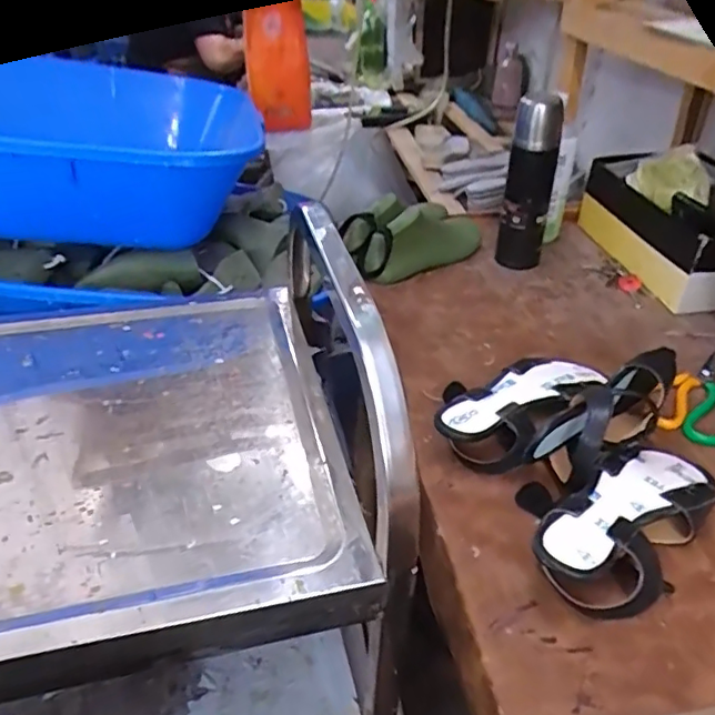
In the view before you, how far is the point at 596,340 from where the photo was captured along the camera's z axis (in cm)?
80.3

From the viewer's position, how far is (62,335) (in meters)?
0.727

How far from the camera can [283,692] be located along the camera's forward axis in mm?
669

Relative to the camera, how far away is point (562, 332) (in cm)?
81.3

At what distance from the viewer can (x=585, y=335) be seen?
80.6cm

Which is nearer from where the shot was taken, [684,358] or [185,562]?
[185,562]

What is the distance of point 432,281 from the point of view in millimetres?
940

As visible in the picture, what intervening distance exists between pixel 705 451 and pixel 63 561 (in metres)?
0.605

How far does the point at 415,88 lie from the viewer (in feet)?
6.979

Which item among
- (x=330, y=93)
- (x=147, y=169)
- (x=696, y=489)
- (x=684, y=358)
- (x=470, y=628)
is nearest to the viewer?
(x=470, y=628)

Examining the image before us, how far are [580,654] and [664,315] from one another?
0.554 meters

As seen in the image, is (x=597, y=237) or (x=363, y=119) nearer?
(x=597, y=237)

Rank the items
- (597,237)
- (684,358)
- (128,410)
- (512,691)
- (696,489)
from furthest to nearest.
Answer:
(597,237) > (684,358) > (128,410) > (696,489) > (512,691)

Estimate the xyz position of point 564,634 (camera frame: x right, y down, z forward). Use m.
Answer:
(0.156, 0.208, 0.470)

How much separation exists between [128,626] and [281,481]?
167mm

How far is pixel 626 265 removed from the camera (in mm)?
969

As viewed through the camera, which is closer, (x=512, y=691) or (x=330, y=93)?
(x=512, y=691)

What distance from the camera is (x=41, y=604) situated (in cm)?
45.0

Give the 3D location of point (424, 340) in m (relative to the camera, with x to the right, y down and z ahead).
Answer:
(0.086, -0.022, 0.803)

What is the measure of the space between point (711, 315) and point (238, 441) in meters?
0.670

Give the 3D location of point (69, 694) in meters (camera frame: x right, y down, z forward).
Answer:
(-0.305, 0.356, 0.661)

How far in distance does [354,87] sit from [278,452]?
1.886 m

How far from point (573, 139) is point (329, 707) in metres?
0.850
